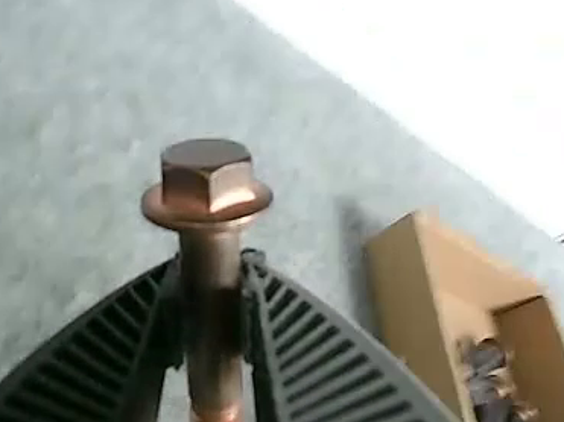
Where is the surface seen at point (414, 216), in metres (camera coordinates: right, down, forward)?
(0.076, 0.003, 0.407)

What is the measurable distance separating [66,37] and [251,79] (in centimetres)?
14.1

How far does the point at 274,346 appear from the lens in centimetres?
10.5

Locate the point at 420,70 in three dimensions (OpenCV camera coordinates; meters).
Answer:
(0.107, -0.109, 0.539)

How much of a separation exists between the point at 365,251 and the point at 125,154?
0.583 ft

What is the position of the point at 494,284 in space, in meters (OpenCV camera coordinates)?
(0.142, 0.049, 0.480)

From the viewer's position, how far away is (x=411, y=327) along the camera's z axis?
377 millimetres

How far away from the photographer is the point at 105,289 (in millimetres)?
263

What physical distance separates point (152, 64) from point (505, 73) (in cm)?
30.9

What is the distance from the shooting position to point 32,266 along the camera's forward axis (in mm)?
243

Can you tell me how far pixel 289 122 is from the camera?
440 mm

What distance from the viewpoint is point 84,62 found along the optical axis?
32.1 cm

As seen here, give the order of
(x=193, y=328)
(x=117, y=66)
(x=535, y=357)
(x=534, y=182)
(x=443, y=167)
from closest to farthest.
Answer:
(x=193, y=328)
(x=117, y=66)
(x=535, y=357)
(x=443, y=167)
(x=534, y=182)

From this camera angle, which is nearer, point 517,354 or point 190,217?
point 190,217

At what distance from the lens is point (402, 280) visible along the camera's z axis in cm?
39.5

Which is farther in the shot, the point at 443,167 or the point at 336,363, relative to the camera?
the point at 443,167

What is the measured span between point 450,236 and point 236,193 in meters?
0.334

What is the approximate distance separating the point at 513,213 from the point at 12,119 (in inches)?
20.20

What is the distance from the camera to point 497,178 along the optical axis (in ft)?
2.114

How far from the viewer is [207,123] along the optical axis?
1.221 feet

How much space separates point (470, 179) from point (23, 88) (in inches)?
17.35

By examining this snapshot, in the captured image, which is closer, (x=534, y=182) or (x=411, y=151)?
(x=411, y=151)

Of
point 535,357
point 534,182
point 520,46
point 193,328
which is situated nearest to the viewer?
point 193,328
